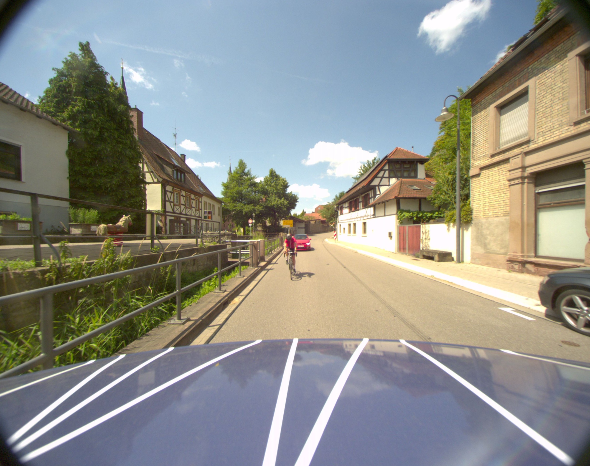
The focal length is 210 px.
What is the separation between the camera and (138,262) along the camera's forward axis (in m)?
4.46

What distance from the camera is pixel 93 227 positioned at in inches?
363

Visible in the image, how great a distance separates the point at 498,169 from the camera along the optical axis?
7.43 meters

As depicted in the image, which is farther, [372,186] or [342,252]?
[372,186]

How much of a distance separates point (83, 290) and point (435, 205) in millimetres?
15118

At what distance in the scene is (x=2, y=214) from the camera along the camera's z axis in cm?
963

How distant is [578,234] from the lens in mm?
5599

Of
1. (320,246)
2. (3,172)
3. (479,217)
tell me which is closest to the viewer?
(479,217)

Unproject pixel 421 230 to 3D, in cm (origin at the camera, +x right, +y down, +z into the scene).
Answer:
(709, -27, 1169)

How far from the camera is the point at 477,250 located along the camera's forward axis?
8.31 metres

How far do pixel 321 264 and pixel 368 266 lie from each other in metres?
2.27

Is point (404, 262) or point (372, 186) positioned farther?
point (372, 186)

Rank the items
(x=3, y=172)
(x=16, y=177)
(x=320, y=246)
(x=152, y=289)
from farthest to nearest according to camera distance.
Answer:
1. (x=320, y=246)
2. (x=3, y=172)
3. (x=16, y=177)
4. (x=152, y=289)

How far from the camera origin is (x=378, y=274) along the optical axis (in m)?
7.89

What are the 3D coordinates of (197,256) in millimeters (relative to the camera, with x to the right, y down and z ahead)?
(-3115, 649, 6505)

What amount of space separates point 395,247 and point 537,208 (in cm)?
822

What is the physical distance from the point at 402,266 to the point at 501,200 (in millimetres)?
4112

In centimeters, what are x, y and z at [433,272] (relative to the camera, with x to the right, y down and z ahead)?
(515, 141, 776)

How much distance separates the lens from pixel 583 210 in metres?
5.38

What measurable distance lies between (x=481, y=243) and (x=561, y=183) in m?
2.86

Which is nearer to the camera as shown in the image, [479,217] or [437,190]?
[479,217]

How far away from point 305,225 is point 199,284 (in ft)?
155

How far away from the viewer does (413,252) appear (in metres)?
12.8
